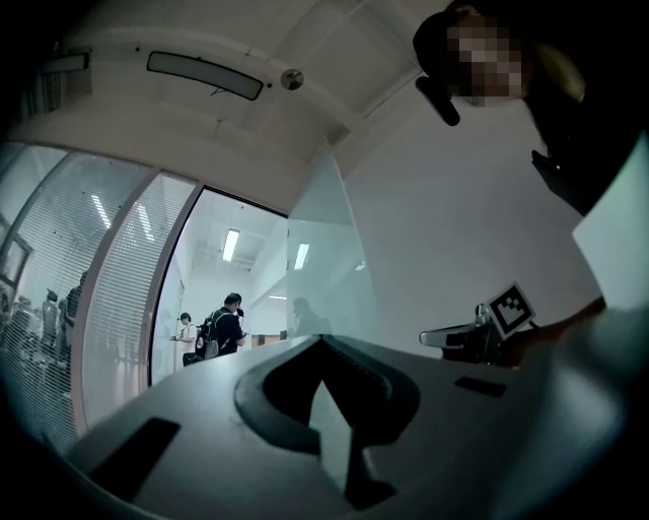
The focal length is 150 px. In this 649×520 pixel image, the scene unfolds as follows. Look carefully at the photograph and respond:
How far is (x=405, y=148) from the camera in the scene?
0.874 meters

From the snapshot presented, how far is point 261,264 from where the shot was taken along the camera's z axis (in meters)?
3.803

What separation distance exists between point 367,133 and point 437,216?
1.560 metres

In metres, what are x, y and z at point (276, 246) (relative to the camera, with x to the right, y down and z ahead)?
(-1.033, -0.279, 3.178)

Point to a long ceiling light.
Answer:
(204,74)

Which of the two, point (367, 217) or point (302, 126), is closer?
point (367, 217)

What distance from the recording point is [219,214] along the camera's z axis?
2731 mm

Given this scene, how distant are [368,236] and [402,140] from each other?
31.16 inches

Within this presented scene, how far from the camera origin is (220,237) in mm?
3227

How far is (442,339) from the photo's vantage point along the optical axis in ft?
0.651

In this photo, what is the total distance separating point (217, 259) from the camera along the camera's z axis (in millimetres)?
3690

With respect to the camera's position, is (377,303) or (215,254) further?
(215,254)

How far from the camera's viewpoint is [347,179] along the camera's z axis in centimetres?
136.2

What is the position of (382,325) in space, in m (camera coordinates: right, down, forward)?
(0.321, 0.366, 0.776)

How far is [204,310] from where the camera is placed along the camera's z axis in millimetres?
3045

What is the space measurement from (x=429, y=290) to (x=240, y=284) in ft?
14.598

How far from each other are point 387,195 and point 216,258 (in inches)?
174.30

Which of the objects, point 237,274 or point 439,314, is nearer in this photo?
point 439,314
